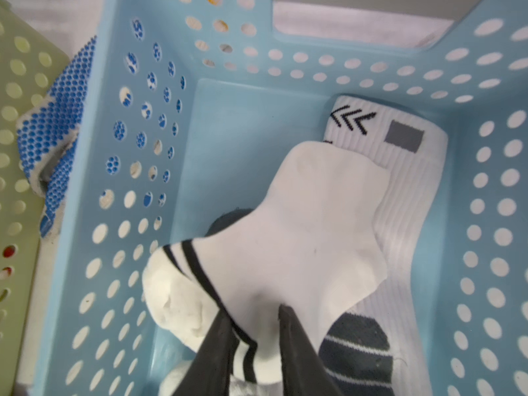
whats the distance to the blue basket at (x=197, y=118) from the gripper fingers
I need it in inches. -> I estimate 5.2 in.
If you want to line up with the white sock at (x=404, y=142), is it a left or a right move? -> Hmm, right.
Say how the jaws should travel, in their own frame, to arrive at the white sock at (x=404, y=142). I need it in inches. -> Shift 3.7 in right, 2.0 in up and 3.1 in forward.
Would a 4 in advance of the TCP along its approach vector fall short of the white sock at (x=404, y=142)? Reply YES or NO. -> NO
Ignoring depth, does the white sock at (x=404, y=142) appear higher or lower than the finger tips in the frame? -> The white sock at (x=404, y=142) is higher in the frame.
